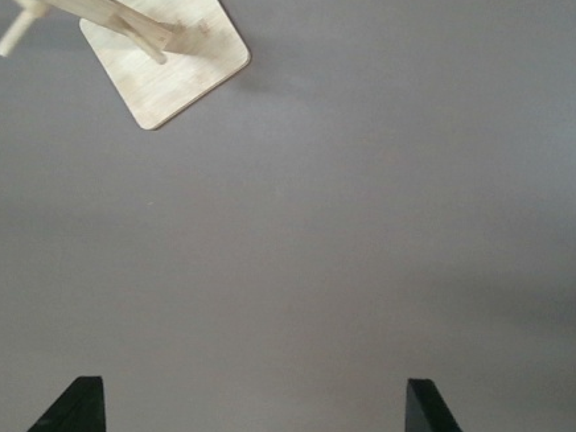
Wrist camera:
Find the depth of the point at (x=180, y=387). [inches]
The point at (x=180, y=387) sits about 26.3 in away.
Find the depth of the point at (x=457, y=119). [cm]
It's roughly 56.2 cm from the lens.
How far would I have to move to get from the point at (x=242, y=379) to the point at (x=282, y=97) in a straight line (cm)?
Approximately 35.4 cm.
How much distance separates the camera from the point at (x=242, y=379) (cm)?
Its depth is about 65.1 cm.
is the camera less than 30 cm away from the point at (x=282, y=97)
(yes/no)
No.
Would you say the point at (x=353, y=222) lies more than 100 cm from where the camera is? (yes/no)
No.
